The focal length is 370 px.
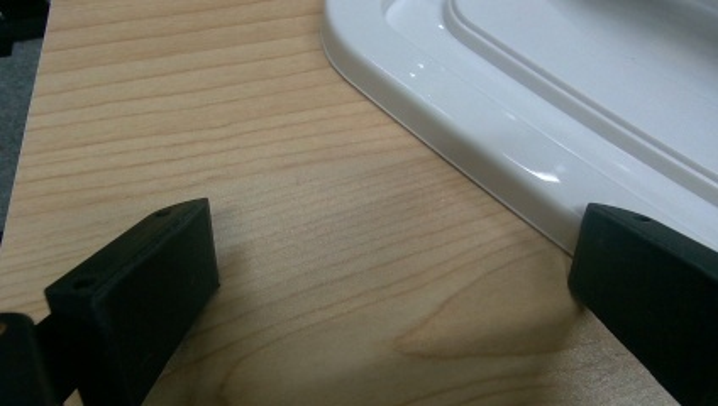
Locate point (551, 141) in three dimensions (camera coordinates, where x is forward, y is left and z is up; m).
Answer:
(0.109, -0.057, 0.019)

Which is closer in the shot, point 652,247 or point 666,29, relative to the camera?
point 652,247

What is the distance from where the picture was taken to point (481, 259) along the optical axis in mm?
103

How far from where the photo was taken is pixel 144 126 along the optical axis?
12.0cm

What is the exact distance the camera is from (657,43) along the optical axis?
0.438 feet

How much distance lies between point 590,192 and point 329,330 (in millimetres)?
81

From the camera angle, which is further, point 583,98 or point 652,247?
point 583,98

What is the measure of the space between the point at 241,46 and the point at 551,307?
133 mm

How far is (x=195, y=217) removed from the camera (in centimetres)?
7.6

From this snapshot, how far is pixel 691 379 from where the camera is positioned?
0.202 ft

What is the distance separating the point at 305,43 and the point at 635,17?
0.125 m

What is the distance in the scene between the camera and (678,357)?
0.063m

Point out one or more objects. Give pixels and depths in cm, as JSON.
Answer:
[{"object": "lid", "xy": [508, 102], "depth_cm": 12.5}]

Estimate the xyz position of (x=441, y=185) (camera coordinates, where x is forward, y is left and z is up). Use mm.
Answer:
(113, -25, 6)

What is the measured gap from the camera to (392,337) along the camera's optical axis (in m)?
0.094

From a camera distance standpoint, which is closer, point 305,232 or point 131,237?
point 131,237

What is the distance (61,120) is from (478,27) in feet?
0.487

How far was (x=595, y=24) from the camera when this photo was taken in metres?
0.139
